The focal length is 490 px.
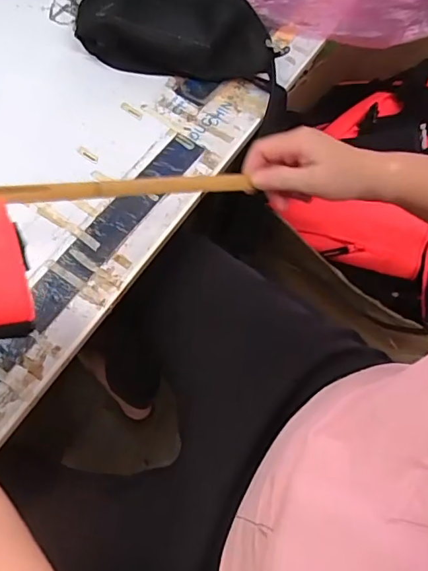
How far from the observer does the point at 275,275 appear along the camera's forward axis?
72.4 cm

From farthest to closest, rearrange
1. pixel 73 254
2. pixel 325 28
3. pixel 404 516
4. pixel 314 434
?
1. pixel 325 28
2. pixel 73 254
3. pixel 314 434
4. pixel 404 516

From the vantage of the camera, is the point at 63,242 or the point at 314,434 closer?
the point at 314,434

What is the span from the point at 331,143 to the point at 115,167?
0.763 feet

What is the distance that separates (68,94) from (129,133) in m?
0.090

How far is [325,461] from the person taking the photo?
1.088 ft

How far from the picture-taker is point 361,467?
307mm

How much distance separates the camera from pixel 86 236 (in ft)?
1.631

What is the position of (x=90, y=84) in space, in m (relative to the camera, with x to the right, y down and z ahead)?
(-0.155, -0.252, 0.579)

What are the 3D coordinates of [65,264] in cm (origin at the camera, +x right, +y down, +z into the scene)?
(-15.1, -2.3, 48.0)

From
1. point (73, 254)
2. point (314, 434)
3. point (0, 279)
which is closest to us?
point (0, 279)

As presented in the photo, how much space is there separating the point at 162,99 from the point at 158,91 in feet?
0.056

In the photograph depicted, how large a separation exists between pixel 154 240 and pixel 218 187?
0.328 feet

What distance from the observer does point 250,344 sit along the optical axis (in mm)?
562

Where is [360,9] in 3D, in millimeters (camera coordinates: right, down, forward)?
(195, -376, 662)

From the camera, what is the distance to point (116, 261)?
1.623 feet

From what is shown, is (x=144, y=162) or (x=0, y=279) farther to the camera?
(x=144, y=162)

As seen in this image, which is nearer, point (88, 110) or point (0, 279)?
point (0, 279)

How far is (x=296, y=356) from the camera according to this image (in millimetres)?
556

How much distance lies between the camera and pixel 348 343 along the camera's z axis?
551 mm

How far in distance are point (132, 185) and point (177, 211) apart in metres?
0.126

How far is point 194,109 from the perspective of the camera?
587mm

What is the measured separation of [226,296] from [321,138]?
203 mm
